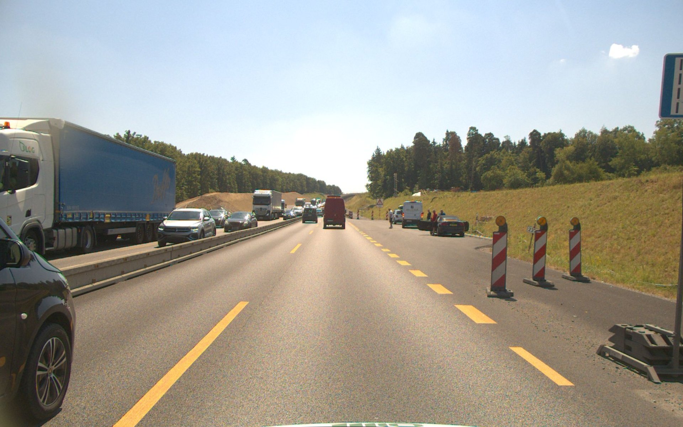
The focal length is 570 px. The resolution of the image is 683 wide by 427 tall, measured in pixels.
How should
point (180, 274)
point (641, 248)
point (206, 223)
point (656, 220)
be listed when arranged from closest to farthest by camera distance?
point (180, 274) < point (641, 248) < point (656, 220) < point (206, 223)

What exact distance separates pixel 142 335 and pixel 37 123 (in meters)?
13.4

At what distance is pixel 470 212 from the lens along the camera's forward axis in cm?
5372

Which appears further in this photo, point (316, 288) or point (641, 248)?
point (641, 248)

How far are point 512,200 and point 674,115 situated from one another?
41511 millimetres

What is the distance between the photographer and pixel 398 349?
6.57 m

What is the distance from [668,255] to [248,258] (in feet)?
42.7

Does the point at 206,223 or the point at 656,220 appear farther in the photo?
the point at 206,223

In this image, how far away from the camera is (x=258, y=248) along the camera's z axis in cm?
2325

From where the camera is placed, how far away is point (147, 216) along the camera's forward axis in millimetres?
25959

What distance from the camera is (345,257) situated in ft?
63.2

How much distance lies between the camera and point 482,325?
807 centimetres

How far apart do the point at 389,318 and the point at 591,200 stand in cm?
2429

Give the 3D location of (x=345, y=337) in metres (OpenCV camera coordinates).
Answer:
(-0.02, 1.49, 7.05)

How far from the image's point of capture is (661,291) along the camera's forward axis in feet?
42.4

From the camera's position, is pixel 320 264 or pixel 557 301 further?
pixel 320 264

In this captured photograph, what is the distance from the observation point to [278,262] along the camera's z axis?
17.5m

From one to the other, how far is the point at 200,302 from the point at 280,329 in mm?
2734

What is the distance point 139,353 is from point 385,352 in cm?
268

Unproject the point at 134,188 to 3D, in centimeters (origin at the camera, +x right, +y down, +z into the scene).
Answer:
(-896, -86, 2425)

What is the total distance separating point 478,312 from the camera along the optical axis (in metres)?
9.02

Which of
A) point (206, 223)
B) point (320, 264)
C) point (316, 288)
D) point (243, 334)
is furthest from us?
point (206, 223)

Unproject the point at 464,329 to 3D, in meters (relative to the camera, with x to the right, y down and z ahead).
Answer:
(1.57, 1.53, 7.69)
